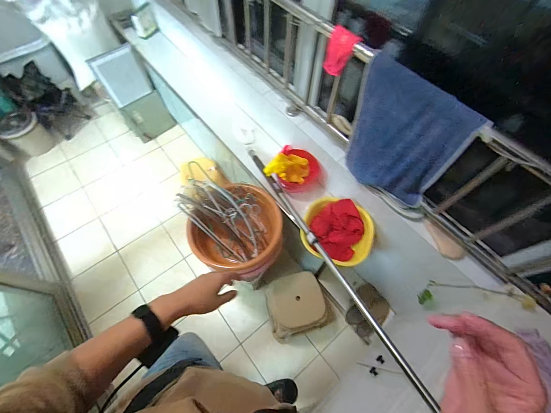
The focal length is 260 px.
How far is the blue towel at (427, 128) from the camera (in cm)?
78.0
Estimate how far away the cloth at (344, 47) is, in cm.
76.1
